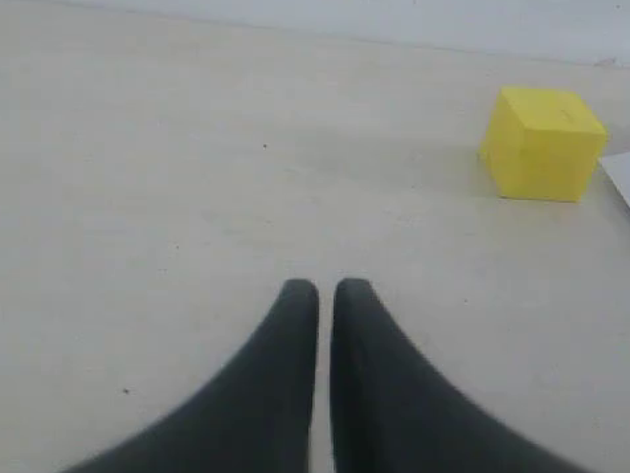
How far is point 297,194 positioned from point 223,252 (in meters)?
0.078

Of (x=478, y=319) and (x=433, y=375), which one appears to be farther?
(x=478, y=319)

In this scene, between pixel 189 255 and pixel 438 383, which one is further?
pixel 189 255

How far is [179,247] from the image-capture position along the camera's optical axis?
1.286ft

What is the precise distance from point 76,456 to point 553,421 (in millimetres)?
218

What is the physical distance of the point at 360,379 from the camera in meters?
0.083

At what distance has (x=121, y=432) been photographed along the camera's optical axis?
29.6 cm

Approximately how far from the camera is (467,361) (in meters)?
0.347

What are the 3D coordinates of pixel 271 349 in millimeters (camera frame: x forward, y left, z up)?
(90, 6, -15)

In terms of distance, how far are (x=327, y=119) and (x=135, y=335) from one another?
0.868 feet

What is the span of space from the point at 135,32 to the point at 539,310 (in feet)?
1.501

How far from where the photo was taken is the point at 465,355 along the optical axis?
35.0 centimetres

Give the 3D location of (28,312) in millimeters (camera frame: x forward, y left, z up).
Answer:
(343, 145, -37)

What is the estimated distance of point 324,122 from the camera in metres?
0.530

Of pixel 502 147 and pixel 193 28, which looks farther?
pixel 193 28

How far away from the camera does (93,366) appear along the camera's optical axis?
1.055 feet

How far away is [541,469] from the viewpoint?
0.202 feet

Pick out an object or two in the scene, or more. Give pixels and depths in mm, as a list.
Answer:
- cube [543, 143]: 443 mm
